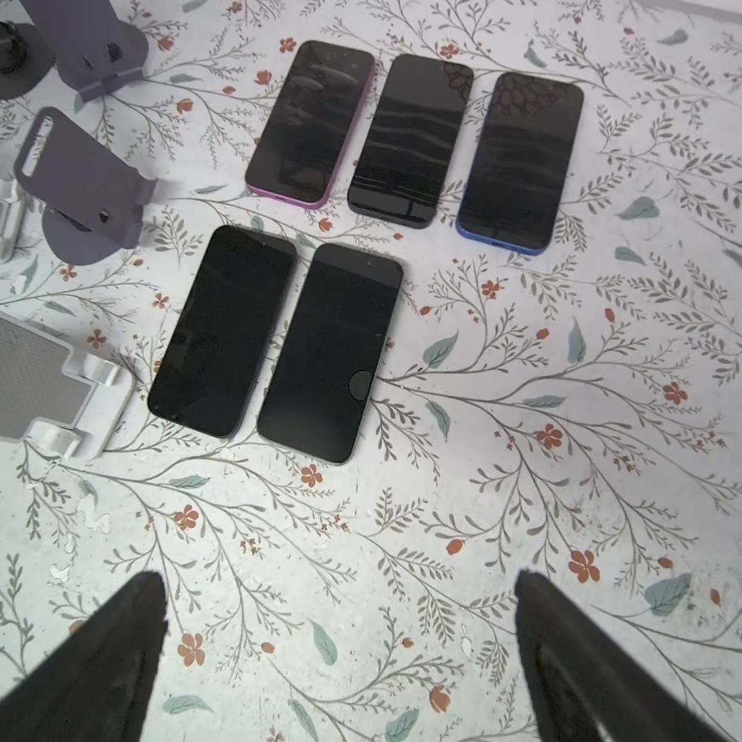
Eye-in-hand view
Q1. Against the glossy black slab phone near (206,375), is the pink-edged phone near (293,166) down or up in the picture?
A1. Up

Q2. How should the gripper move laterally to line up with the glossy black slab phone near (206,375): to the right or to the left?
A2. Left

Q3. Moving the gripper 6.9 inches ahead, are its fingertips left short of the pink-edged phone near (293,166)?
A3. Yes

Q4. Along the image's horizontal axis, which side of the pink-edged phone near (293,166) do the jaws fall on?
A4. Right

